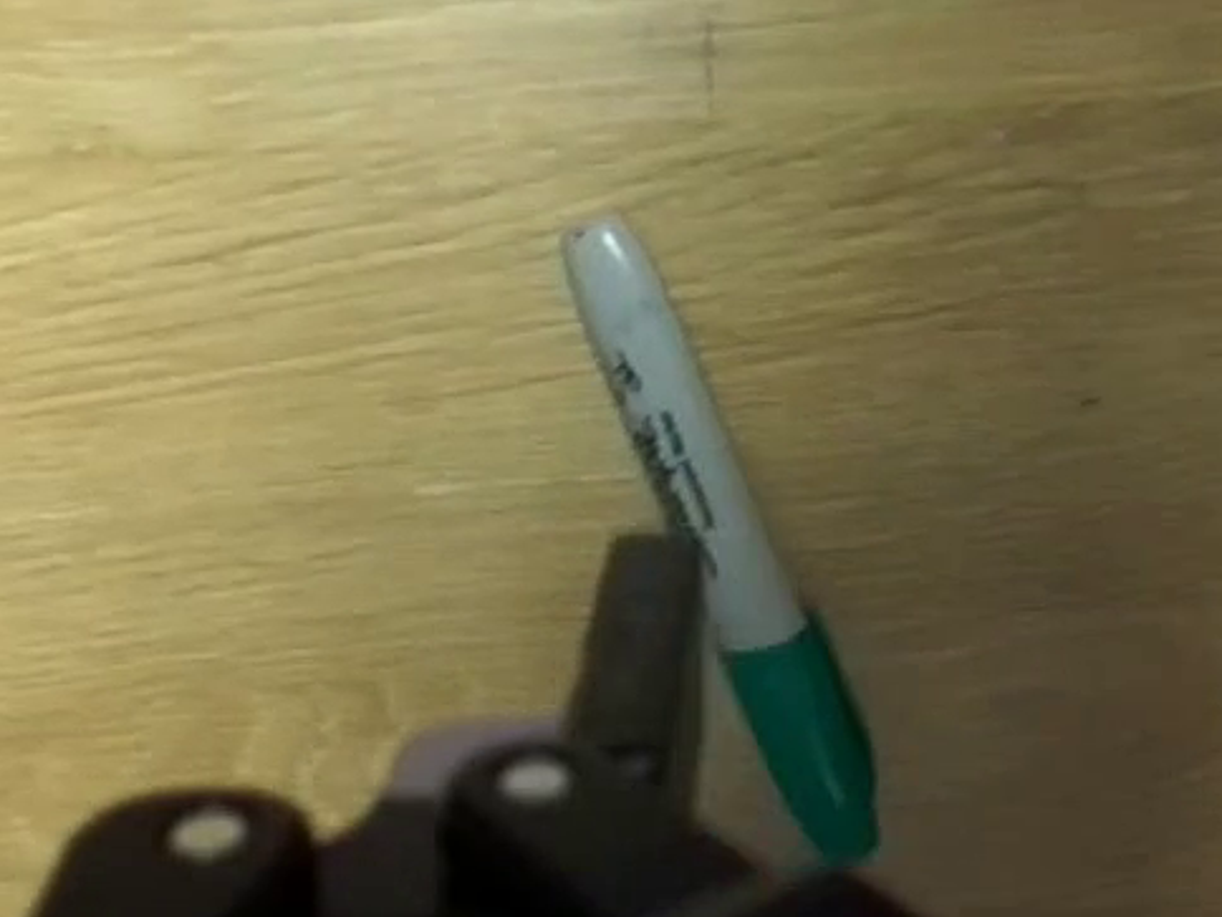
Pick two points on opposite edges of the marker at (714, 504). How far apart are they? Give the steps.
True size ≈ 14.0 cm
Edge pixels: (596, 219), (860, 856)
Apparent size = sqrt((860 - 596)^2 + (856 - 219)^2) = 690 px
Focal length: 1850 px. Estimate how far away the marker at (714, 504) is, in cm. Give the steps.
Distance = focal length * true size / apparent size = 1850 * 14.0 / 690 = 37.5 cm
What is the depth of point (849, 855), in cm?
38.1
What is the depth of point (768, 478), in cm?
36.9
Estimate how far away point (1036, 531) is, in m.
0.380
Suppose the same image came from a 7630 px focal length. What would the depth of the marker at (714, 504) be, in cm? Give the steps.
Distance = focal length * true size / apparent size = 7630 * 14.0 / 690 = 154.8 cm
